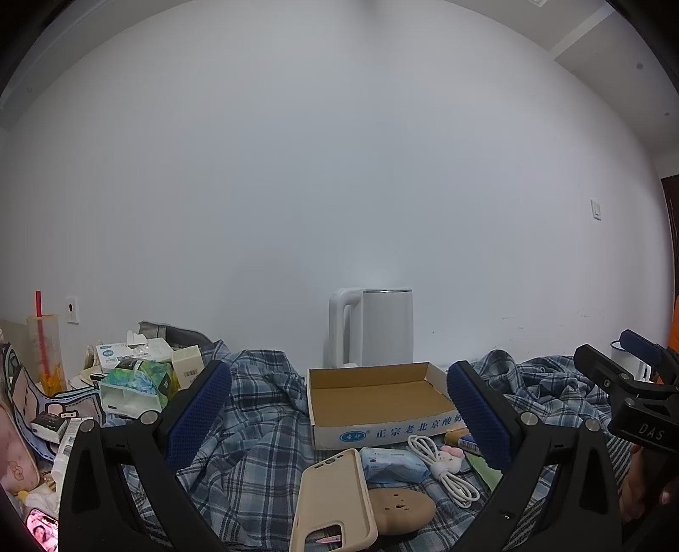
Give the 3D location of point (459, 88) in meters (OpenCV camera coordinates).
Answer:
(0.406, -0.669, 0.623)

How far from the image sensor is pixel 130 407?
0.240 meters

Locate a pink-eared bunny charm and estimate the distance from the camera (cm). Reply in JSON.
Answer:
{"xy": [447, 458], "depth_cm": 22.9}

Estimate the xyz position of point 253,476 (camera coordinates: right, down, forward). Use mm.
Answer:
(-94, 210, 221)

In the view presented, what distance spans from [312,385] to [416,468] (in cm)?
25.6

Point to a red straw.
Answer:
(43, 347)

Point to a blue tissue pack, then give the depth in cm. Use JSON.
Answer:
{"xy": [394, 465], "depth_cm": 21.5}

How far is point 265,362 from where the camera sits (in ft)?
1.555

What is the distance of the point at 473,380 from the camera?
0.085 meters

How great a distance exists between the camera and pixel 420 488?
207 millimetres

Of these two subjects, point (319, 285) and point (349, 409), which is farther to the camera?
point (319, 285)

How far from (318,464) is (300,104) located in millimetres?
776

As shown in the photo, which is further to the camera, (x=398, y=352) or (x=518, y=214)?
(x=518, y=214)

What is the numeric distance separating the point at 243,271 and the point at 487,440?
23.28 inches

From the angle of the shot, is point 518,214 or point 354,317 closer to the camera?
point 354,317

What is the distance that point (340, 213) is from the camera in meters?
0.601

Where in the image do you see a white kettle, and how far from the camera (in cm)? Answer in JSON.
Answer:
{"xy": [374, 327], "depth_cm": 48.9}

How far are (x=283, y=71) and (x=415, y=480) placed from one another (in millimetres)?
948

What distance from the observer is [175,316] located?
1.853 feet

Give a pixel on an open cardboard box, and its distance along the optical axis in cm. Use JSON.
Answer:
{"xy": [377, 399], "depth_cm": 40.8}

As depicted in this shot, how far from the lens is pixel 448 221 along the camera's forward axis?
0.628 metres

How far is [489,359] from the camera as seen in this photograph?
1.424 feet

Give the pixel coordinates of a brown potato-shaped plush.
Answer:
(403, 510)
